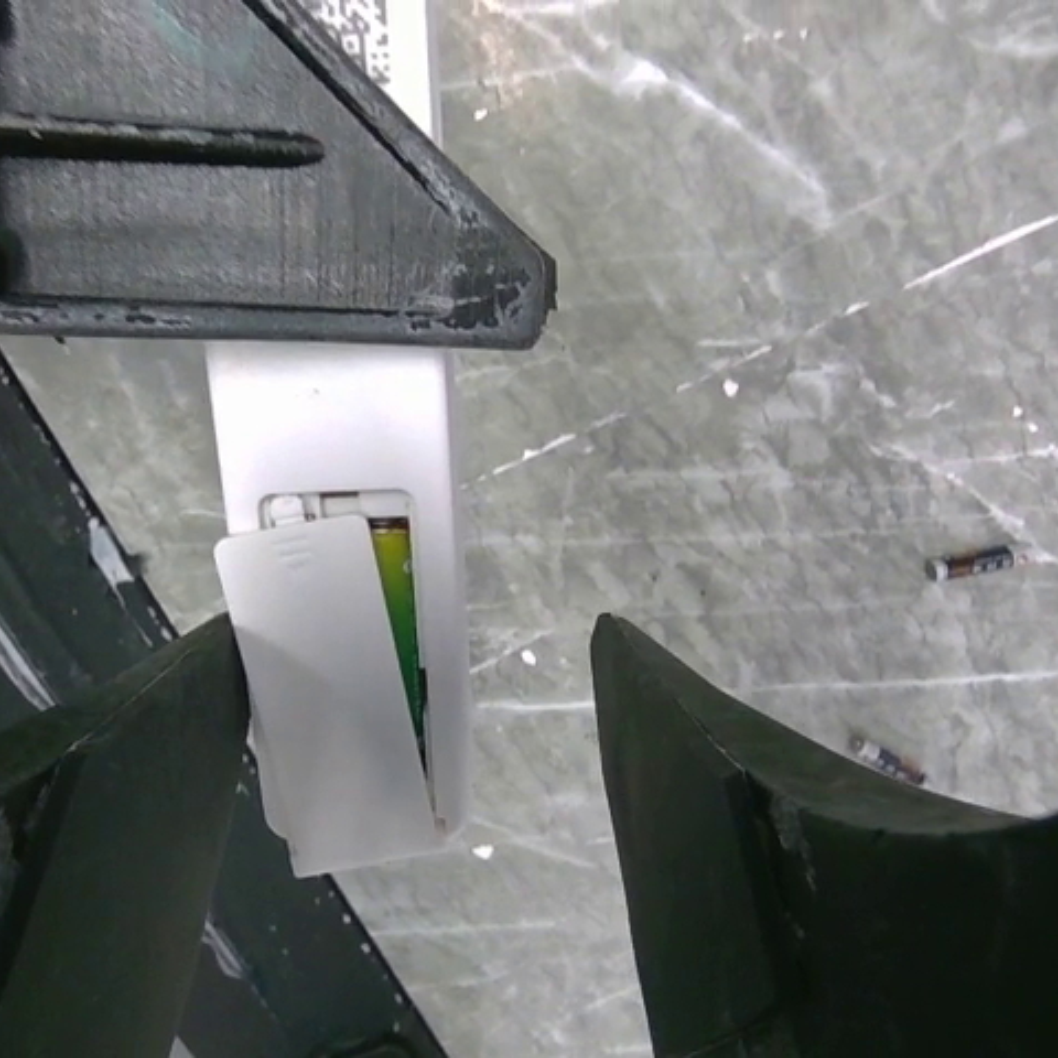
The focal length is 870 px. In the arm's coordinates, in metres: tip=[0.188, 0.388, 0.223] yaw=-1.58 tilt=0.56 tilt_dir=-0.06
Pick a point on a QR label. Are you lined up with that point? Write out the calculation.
QR label: at (358, 38)
Going straight down, the gripper lands at: (419, 632)
Gap right in the picture ~ -0.007 m
Gap up in the picture ~ 0.089 m
Picture right, in the arm's axes = (cos(yaw), sin(yaw)) = (cos(-1.58), sin(-1.58)) = (-0.009, -1.000)
Picture up, in the arm's axes = (-sin(yaw), cos(yaw)) = (1.000, -0.009)
Move = gap right * picture right + gap up * picture up = -0.007 * (-0.009, -1.000) + 0.089 * (1.000, -0.009) = (0.089, 0.006) m
Goal = tip + move = (0.188, 0.388) + (0.089, 0.006) = (0.277, 0.394) m
Distance to move = sqrt(0.089**2 + 0.006**2) = 0.089 m
Lined up (within 0.02 m)? 0.089 >= 0.02, so no
